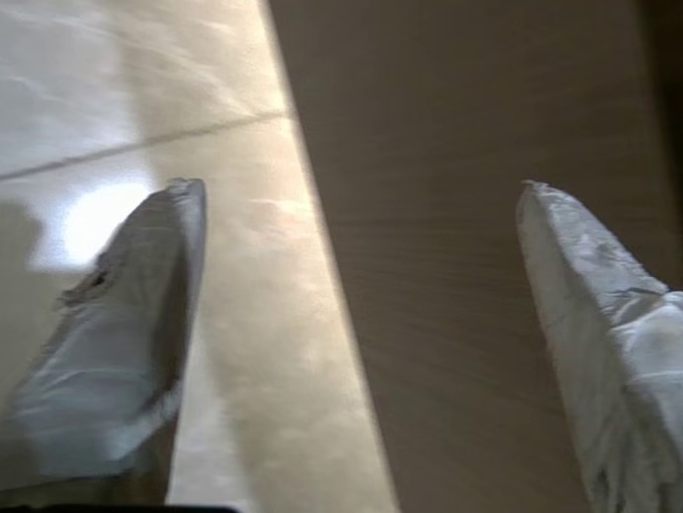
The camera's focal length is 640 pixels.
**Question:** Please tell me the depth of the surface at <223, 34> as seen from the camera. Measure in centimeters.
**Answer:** 59.7 cm

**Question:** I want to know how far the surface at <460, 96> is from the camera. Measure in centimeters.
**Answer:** 25.4 cm

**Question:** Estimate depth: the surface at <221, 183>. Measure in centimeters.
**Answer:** 60.4 cm

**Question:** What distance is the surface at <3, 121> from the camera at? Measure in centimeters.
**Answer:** 52.6 cm

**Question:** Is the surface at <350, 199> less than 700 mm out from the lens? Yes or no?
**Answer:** yes

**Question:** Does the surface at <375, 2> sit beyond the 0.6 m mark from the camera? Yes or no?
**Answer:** no

